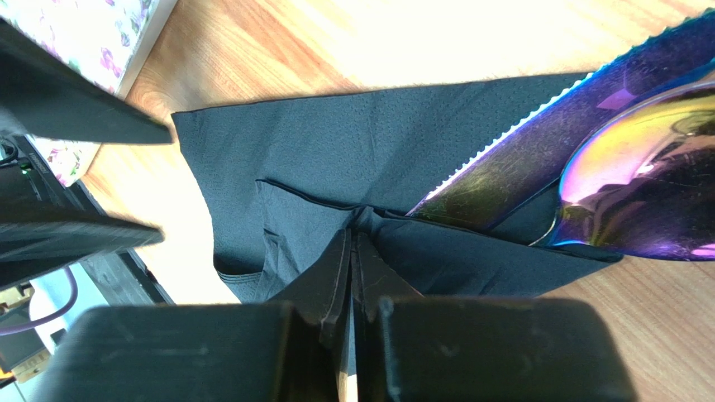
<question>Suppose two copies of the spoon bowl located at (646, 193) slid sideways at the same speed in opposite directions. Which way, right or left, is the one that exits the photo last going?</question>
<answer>left</answer>
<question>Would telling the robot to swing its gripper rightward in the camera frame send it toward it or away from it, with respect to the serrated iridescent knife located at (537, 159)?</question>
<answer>toward it</answer>
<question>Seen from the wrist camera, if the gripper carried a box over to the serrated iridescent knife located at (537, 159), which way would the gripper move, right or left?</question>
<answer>right</answer>
